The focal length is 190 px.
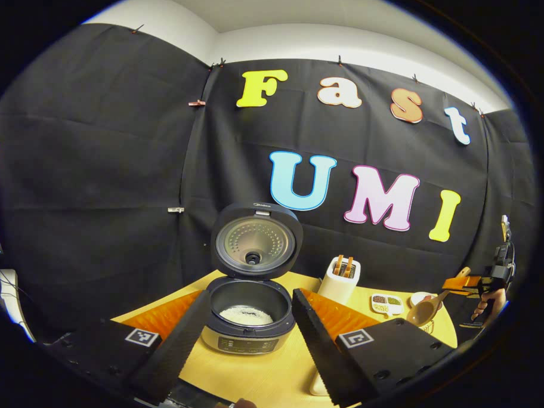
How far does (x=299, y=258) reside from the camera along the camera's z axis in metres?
0.954

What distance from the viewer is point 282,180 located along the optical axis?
3.121 ft

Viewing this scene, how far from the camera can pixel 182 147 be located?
991mm

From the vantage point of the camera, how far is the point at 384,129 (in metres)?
0.774

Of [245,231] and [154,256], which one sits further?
[154,256]

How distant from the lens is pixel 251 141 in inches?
38.78

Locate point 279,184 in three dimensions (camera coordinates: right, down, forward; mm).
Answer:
(39, -114, 957)

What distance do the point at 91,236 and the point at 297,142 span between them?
1100 millimetres

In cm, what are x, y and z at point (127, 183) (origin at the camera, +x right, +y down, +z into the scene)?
(-66.1, -11.2, 69.6)

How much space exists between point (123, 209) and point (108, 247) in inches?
8.83

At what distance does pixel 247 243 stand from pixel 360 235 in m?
0.632

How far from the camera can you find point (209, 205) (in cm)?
107.1

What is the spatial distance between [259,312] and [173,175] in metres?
0.906

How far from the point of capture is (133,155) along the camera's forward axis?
2.282 ft

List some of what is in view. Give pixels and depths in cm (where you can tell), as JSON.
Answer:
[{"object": "wooden spoon", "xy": [423, 311]}, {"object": "rice cooker", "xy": [243, 336], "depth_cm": 28.1}]

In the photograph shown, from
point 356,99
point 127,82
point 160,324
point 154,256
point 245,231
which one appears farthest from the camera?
point 154,256

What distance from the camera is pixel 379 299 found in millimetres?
642

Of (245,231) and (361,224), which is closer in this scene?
(245,231)
